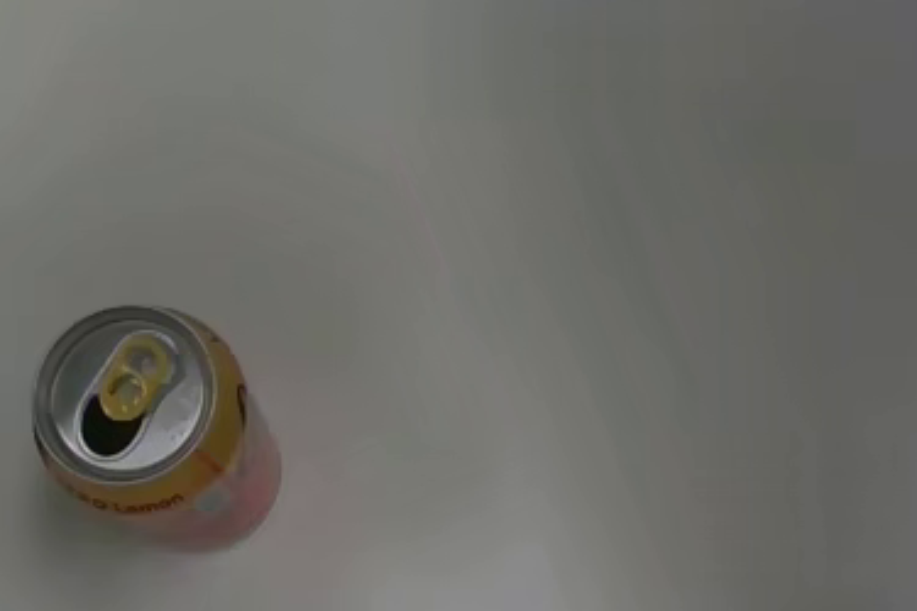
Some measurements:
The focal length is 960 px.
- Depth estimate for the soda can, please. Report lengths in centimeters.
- 27.8 cm
